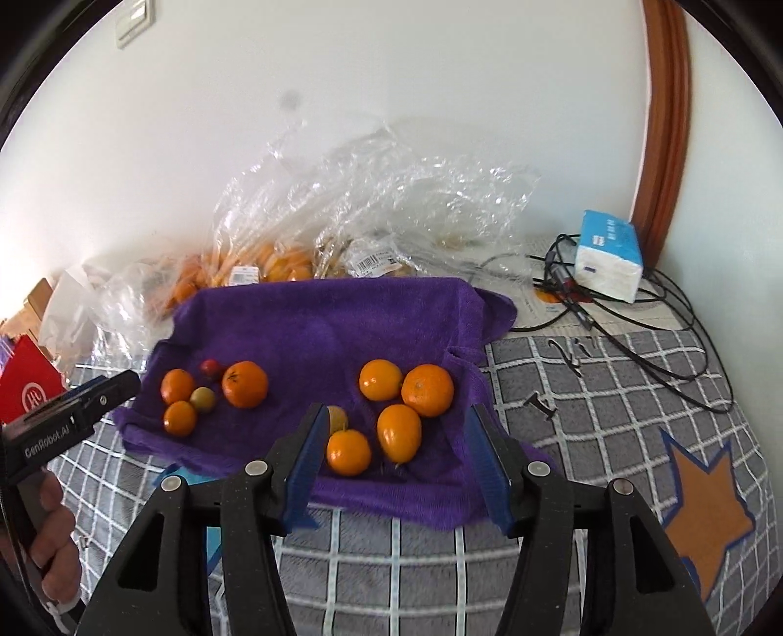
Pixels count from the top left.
Edge to edge, the large orange at pixel column 428, row 387 spans 3.8 centimeters.
From the look of it, the purple towel is 30.2 centimeters from the camera.
The photo places the blue-white tissue pack at pixel column 607, row 265 at a depth of 28.8 centimeters.
From where the picture was taken, the large orange at pixel column 428, row 387 is about 21.5 centimeters away.
